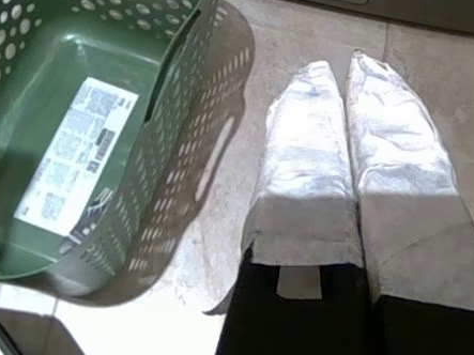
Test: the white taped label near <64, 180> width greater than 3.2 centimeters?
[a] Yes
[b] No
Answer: a
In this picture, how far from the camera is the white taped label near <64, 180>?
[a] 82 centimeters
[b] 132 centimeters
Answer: a
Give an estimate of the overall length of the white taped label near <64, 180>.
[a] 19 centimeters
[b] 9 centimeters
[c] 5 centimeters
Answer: a
